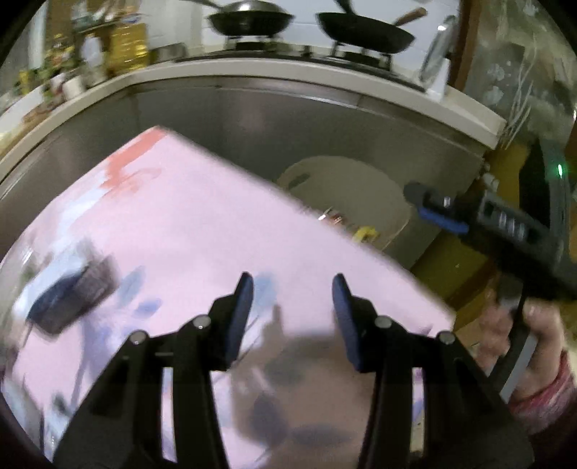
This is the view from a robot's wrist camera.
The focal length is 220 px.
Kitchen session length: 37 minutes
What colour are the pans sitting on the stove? The pans on the stove are black.
From this vantage point, how far off is the beige trash bin located at (x=346, y=187)? 16.8 in
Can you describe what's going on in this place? This looks like a kitchen, with a curved counter and a stove at the back and a table covered by a pale pink patterned cloth in front. Two black gripper fingers reach in from the bottom edge, and on the right a hand holds another black device. Various items are clustered along the left side of the table.
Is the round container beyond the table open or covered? The round container is open at the top.
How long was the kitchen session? The kitchen session was 37 minutes long.
How far away from the viewer does the spot at pixel (x=419, y=102) sit? 14.6 in
